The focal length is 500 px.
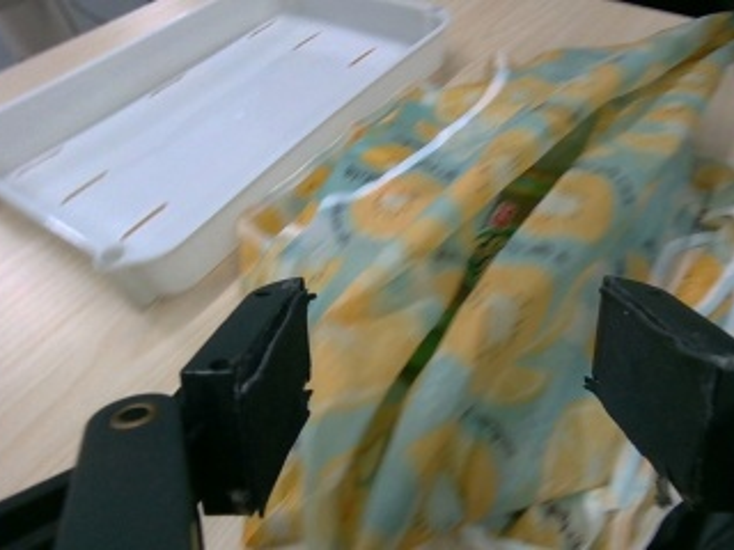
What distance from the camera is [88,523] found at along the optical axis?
0.168 ft

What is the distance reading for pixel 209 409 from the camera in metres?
0.070

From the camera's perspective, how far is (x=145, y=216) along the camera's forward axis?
12.72 inches

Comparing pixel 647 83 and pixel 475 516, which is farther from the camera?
pixel 647 83

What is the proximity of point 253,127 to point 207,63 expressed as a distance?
0.111 metres

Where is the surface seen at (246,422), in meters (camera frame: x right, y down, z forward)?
(-0.016, 0.021, 0.071)

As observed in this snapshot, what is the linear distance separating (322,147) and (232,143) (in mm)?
83

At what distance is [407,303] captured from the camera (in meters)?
0.186

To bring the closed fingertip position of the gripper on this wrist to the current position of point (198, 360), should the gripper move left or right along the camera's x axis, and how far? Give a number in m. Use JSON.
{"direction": "left", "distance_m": 0.044}

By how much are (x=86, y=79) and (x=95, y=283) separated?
0.180 metres

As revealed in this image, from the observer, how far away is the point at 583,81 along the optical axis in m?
0.241

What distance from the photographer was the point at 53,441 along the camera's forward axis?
0.237 metres

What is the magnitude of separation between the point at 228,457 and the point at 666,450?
0.065 meters

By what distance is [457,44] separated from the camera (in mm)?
442

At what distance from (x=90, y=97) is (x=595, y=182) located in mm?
365

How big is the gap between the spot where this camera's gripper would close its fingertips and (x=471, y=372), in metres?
0.060

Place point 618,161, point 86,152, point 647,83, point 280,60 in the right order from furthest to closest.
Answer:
point 280,60 > point 86,152 > point 647,83 > point 618,161

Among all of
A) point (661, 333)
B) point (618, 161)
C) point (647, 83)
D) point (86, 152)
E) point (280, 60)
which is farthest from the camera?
point (280, 60)

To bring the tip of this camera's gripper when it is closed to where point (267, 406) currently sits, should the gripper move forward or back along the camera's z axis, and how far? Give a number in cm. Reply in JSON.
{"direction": "back", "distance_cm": 3.5}

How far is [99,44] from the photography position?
1.595 ft

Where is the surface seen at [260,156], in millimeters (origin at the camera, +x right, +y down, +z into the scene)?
(-73, -82, 356)

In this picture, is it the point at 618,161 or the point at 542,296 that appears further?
the point at 618,161

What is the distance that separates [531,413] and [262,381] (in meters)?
0.133

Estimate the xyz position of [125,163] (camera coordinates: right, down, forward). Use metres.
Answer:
(-0.165, -0.077, 0.360)

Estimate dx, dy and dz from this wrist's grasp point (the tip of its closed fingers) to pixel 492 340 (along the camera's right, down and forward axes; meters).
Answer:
(0.023, 0.015, 0.058)

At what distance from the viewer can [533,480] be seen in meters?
0.173

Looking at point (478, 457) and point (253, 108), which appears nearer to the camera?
point (478, 457)
